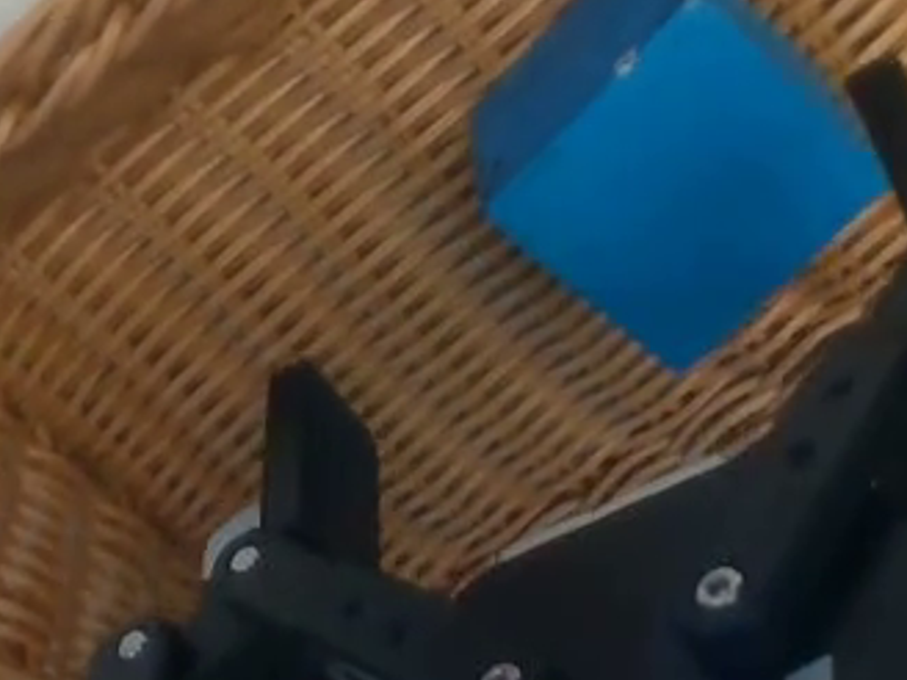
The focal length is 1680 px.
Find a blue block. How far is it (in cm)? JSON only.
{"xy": [670, 156], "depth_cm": 27.9}
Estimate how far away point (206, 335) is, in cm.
35.7
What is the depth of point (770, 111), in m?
0.275
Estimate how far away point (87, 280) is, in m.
0.350
